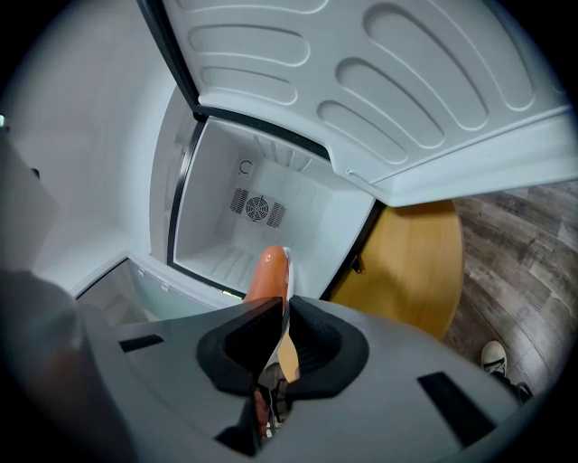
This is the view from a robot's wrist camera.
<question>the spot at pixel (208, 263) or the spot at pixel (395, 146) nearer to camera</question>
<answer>The spot at pixel (395, 146)</answer>
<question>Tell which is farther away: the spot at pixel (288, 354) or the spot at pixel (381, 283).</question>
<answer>The spot at pixel (288, 354)</answer>
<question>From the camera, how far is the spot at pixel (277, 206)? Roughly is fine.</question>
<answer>49 centimetres</answer>
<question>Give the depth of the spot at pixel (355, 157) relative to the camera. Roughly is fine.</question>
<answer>18 centimetres</answer>
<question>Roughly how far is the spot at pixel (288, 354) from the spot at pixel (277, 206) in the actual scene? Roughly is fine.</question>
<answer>57 centimetres</answer>
